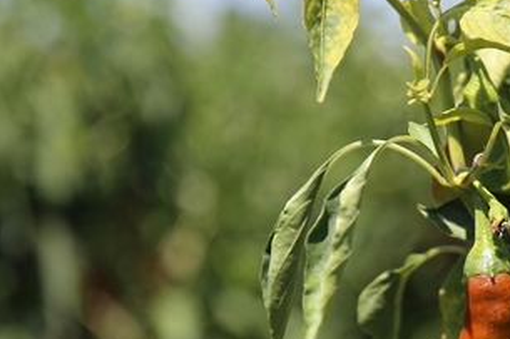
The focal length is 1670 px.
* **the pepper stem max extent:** 0.04 meters
